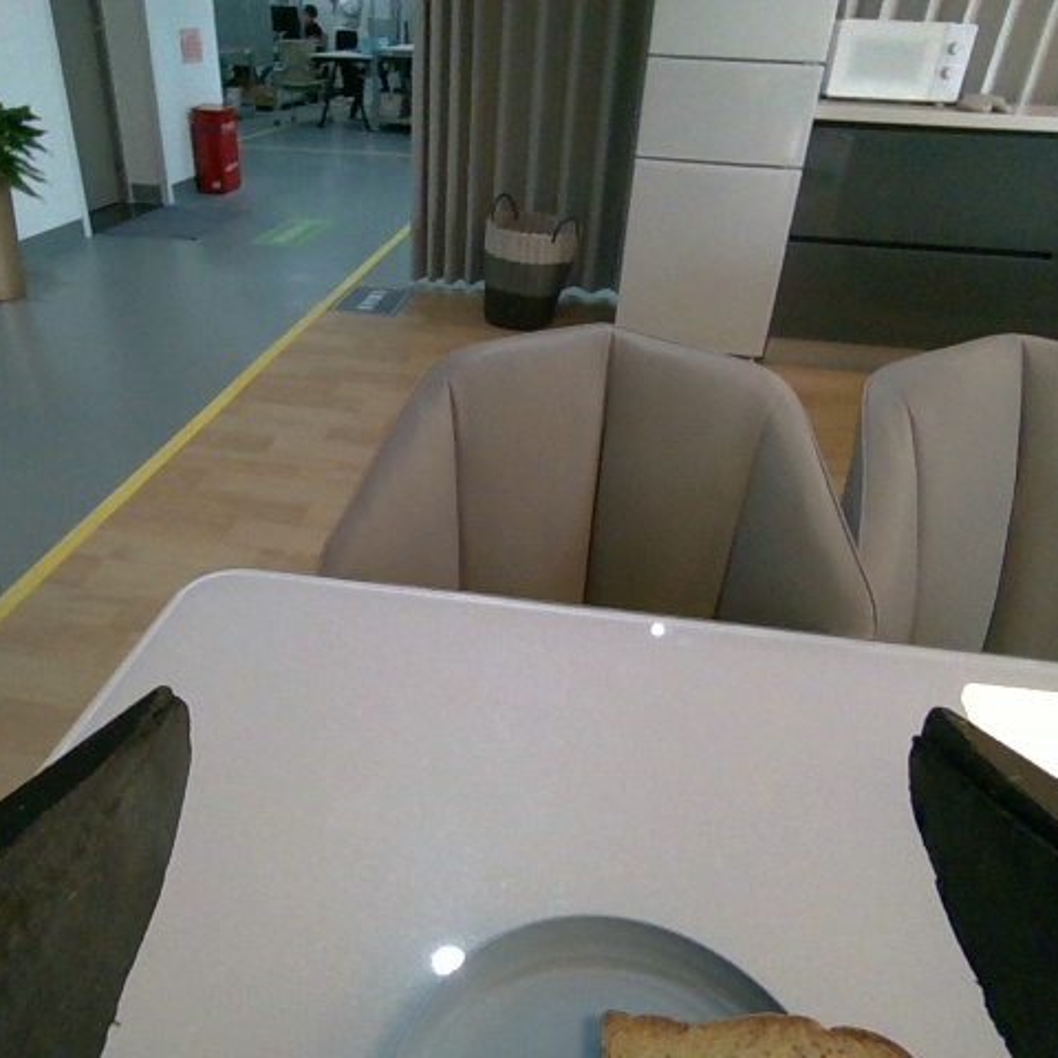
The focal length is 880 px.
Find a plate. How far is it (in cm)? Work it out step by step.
Pixel: (534, 990)
Edge pixels: (437, 987), (761, 987)
Apparent size = 761 - 437 = 324 px
True size ≈ 15.4 cm
Distance from the camera = focal length × true size / apparent size = 880 × 15.4 / 324 = 41.8 cm
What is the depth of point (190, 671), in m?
0.66
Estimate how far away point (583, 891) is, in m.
0.49
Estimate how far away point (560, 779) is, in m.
0.57
